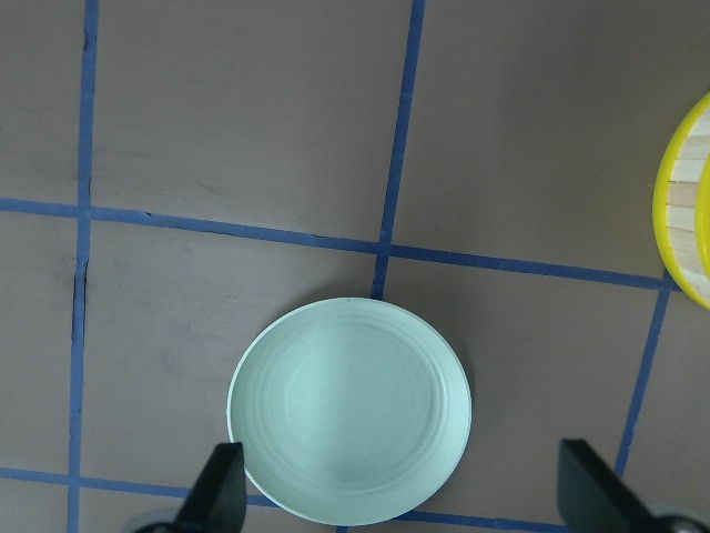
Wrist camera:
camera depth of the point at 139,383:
44.0 cm
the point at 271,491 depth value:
43.4 cm
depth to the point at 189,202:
41.3 cm
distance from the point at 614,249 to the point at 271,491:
35.3 cm
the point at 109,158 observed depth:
40.6 cm
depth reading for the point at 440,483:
43.6 cm
